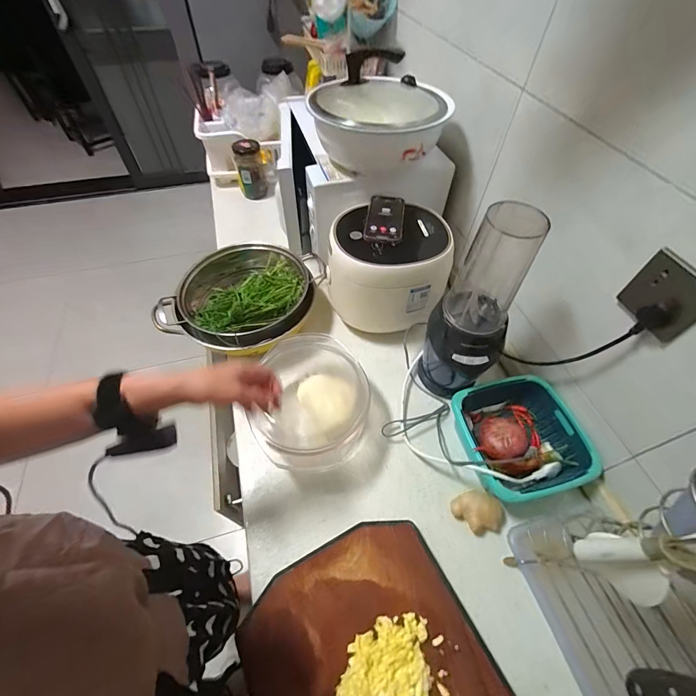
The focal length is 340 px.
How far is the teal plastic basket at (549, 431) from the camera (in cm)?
60.7
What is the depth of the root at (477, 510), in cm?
55.6
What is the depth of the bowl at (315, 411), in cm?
62.8
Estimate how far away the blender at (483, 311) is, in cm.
57.8
